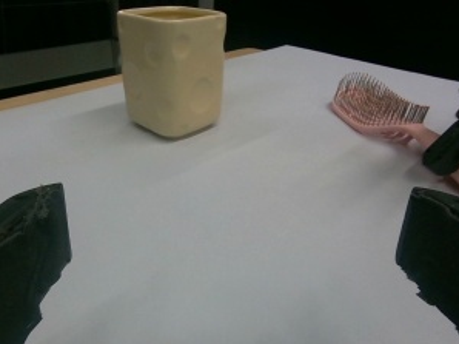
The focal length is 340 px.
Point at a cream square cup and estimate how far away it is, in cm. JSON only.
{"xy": [171, 36], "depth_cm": 27.5}
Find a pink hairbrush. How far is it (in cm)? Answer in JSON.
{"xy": [375, 111], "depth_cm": 37.0}
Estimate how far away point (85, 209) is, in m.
0.24
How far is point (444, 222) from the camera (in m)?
0.07
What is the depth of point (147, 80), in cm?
30.8
